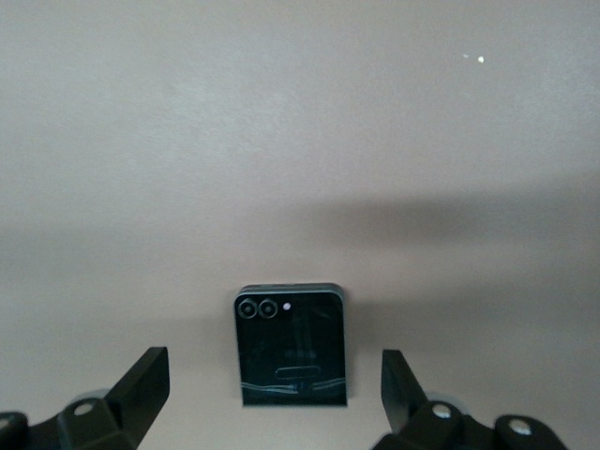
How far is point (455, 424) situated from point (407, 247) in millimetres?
142

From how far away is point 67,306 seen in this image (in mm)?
261

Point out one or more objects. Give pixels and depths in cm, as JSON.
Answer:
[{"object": "black squarish phone", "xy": [291, 345], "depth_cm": 23.3}]

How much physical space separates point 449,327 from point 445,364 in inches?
1.04

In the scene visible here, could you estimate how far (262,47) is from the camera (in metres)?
0.220

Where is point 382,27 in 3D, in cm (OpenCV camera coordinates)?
(4.8, -11.7, 21.2)

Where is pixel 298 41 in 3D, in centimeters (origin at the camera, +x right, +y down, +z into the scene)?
(-0.2, -11.2, 21.8)

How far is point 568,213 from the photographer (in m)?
0.220

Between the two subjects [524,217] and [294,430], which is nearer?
[524,217]

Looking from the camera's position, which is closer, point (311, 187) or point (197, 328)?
point (311, 187)

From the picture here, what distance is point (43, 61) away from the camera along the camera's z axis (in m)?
0.234

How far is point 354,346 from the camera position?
24.6 cm

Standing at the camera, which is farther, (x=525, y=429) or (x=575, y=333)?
(x=575, y=333)

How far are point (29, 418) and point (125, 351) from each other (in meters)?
0.102

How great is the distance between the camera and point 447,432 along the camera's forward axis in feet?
0.314

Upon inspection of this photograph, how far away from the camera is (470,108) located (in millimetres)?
215

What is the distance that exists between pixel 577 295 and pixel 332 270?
15.6 centimetres

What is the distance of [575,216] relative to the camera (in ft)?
0.722
